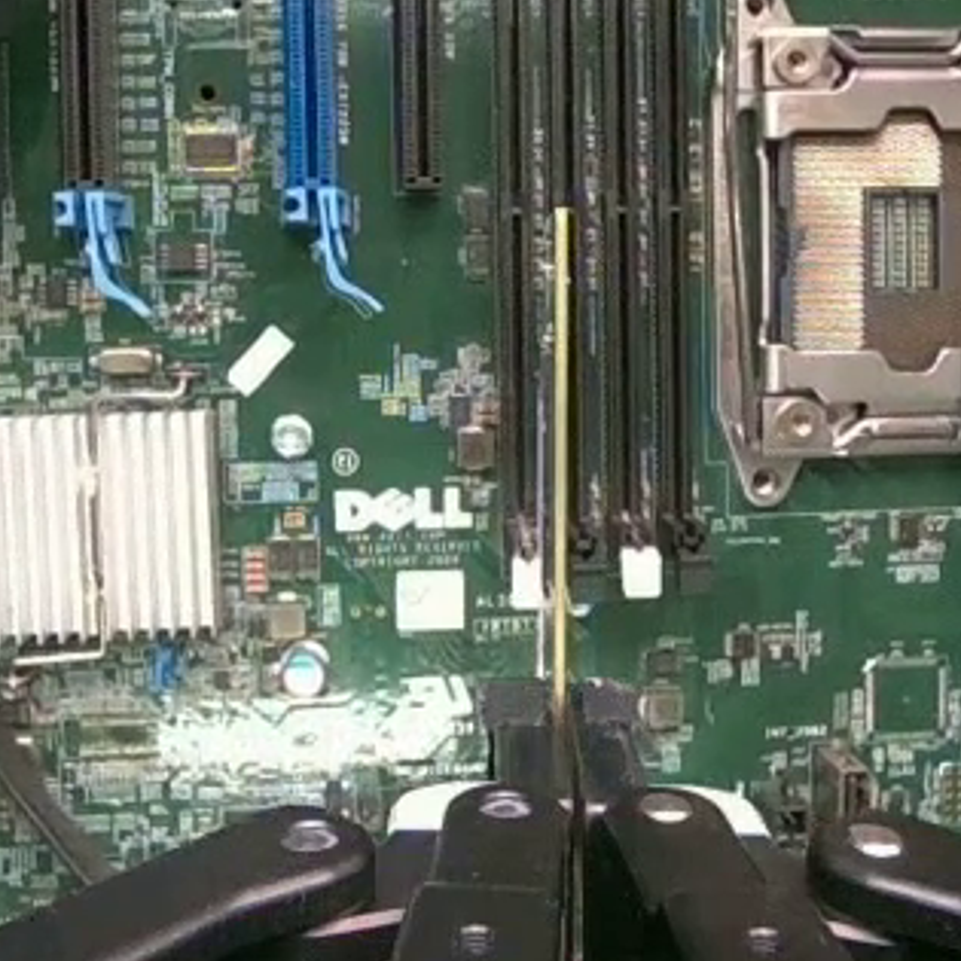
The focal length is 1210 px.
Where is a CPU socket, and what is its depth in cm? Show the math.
Position in the image: (895, 169)
Opposite edges: (891, 30), (906, 457)
Size in pixels = √((906 - 891)² + (457 - 30)²) = 427 px
True size ≈ 8.4 cm
Distance from the camera = focal length × true size / size in pixels = 1210 × 8.4 / 427 = 23.8 cm
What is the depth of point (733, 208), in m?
0.22
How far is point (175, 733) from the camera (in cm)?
23.1
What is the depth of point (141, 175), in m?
0.23
